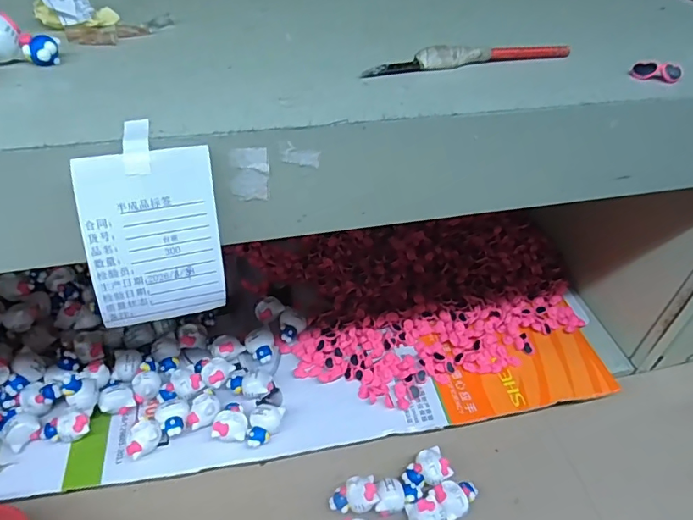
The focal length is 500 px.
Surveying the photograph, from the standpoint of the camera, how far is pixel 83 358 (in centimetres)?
40.6

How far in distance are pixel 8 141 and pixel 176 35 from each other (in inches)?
4.84

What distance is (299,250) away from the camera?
530 mm

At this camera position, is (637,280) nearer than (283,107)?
No

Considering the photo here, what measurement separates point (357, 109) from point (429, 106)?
1.33 inches

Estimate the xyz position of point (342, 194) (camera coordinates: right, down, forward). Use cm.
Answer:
(-0.2, -3.2, 24.0)

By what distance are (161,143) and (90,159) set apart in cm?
2.7

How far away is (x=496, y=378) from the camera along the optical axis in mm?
434

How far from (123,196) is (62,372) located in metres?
0.275

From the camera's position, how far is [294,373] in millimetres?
431

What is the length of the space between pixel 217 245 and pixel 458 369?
0.962 feet

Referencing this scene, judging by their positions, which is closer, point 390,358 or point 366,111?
point 366,111

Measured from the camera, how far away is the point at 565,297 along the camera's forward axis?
19.91 inches

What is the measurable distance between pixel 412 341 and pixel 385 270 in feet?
0.273

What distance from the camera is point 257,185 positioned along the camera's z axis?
0.224 metres

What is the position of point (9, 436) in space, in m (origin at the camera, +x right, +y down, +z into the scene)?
(-0.247, 0.129, 0.366)

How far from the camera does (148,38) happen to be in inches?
10.76

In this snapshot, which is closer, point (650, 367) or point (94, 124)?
point (94, 124)

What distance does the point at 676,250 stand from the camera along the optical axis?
15.51 inches

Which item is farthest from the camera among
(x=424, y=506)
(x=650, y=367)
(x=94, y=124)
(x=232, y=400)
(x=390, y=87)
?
(x=650, y=367)

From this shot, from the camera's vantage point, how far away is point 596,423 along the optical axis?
0.417 metres

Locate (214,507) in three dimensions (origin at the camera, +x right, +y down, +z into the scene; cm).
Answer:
(-9.4, 17.8, 35.8)

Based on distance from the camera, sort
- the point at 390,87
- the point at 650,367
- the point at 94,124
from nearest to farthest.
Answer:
the point at 94,124 → the point at 390,87 → the point at 650,367
